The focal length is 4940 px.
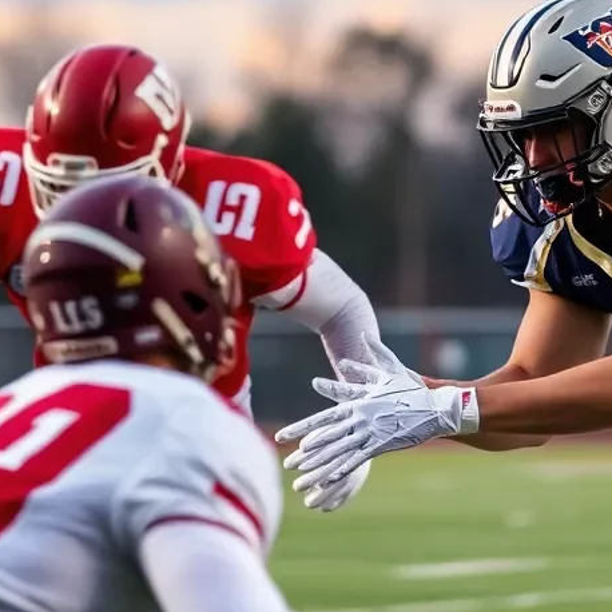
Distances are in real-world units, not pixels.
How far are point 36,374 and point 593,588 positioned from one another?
689 inches

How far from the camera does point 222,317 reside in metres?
6.43

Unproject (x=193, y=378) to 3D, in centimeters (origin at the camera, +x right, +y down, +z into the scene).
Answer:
(-14, 9, 621)

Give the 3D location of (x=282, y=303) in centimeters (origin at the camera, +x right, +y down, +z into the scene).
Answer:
(-5, 0, 1082)

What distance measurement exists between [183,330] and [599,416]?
349 cm

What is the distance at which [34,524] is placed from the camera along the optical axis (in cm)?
584

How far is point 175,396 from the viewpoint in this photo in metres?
6.00

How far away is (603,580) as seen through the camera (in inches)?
959

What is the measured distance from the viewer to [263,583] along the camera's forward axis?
5765mm

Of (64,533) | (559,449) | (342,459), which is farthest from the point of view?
(559,449)

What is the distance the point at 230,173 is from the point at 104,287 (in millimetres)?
4374

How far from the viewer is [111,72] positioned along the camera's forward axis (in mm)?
9737

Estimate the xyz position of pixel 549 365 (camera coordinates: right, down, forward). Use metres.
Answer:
(0.55, 0.13, 11.11)

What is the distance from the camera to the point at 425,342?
6513cm

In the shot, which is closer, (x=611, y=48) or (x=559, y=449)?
(x=611, y=48)

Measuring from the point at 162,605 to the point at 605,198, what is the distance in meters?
4.61

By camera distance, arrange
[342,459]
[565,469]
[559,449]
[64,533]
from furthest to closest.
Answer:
[559,449]
[565,469]
[342,459]
[64,533]

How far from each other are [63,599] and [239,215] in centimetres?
462

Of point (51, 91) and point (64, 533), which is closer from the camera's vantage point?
point (64, 533)

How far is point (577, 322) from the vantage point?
11.0m

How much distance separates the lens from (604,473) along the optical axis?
42.7 m

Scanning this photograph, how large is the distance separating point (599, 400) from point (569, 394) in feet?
0.21

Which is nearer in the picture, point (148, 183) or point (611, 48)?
point (148, 183)
